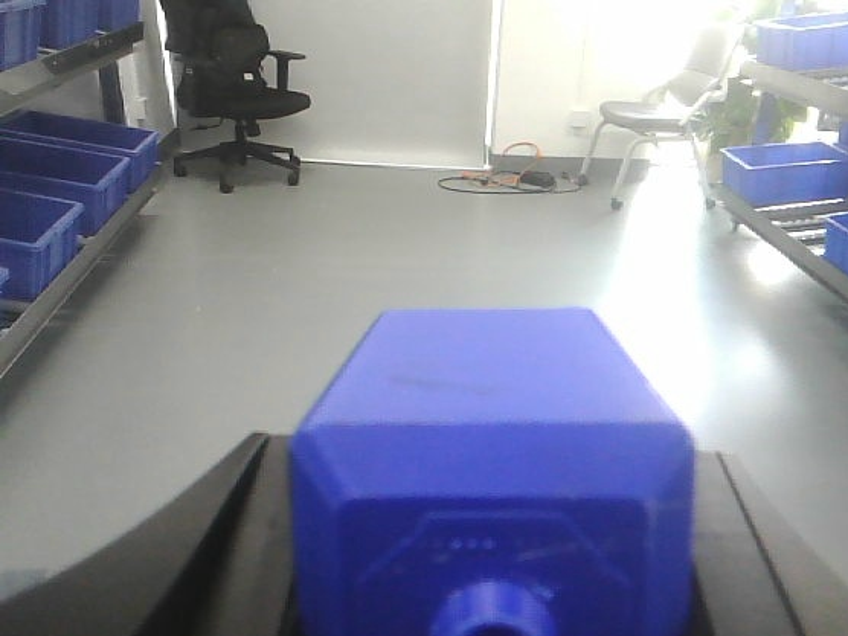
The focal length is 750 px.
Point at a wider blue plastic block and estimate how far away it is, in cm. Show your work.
Location: (493, 468)
Opposite edges: (295, 520), (690, 520)
Apparent span = 690 − 295 = 395 px
True span ≈ 4.1 cm
Distance from the camera = focal length × true span ÷ apparent span = 750 × 4.1 ÷ 395 = 7.8 cm
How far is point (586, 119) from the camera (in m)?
3.81
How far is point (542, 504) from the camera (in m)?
0.07
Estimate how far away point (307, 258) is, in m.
2.75
